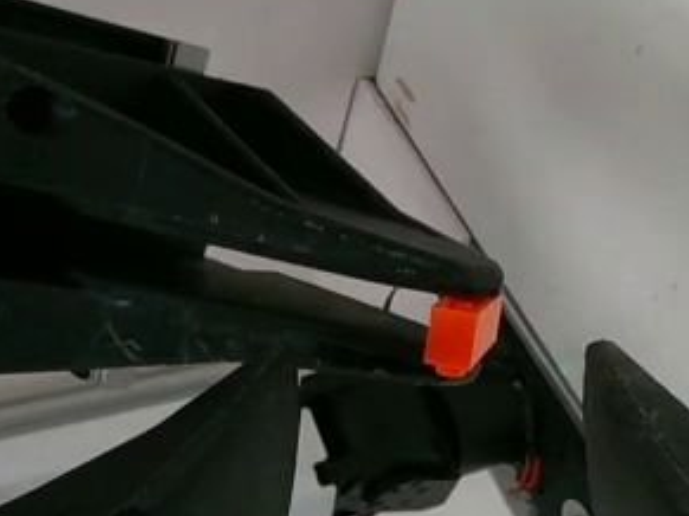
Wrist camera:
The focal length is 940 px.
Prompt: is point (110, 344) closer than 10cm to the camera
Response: no

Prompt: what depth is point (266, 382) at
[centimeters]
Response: 12.8cm

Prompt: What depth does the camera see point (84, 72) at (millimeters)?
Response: 186mm

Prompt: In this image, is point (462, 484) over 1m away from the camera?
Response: no

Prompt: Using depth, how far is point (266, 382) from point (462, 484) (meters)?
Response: 0.591m

